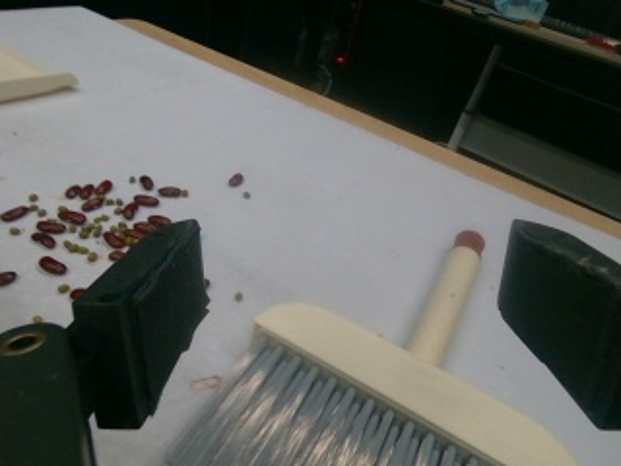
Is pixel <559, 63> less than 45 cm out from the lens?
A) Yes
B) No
B
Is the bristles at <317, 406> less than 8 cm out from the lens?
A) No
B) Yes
A
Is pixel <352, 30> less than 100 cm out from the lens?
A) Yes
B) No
B
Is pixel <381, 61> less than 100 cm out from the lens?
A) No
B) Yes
A
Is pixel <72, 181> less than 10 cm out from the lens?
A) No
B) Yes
A
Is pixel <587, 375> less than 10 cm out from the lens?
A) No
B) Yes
B
